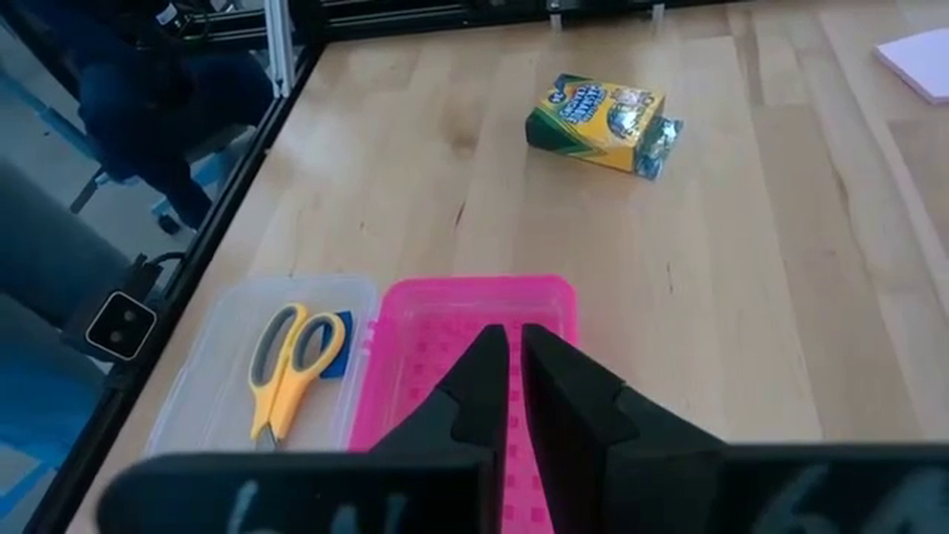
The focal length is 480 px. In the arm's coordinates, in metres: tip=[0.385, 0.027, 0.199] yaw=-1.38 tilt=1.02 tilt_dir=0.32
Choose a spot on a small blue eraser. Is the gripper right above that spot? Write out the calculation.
Small blue eraser: at (337, 367)
Where the gripper would land: (563, 514)
Gap right in the picture ≈ -0.152 m
Gap up in the picture ≈ 0.101 m
Picture right, in the arm's axes = (cos(yaw), sin(yaw)) = (cos(-1.38), sin(-1.38)) = (0.190, -0.982)
Picture up, in the arm's axes = (-sin(yaw), cos(yaw)) = (0.982, 0.190)
Move = gap right * picture right + gap up * picture up = -0.152 * (0.190, -0.982) + 0.101 * (0.982, 0.190) = (0.070, 0.168) m
New position = tip + move = (0.385, 0.027) + (0.070, 0.168) = (0.455, 0.195) m
Length of the move = sqrt(0.070^2 + 0.168^2) = 0.182 m
Lined up (within 0.02 m)? 0.182 >= 0.02, so no
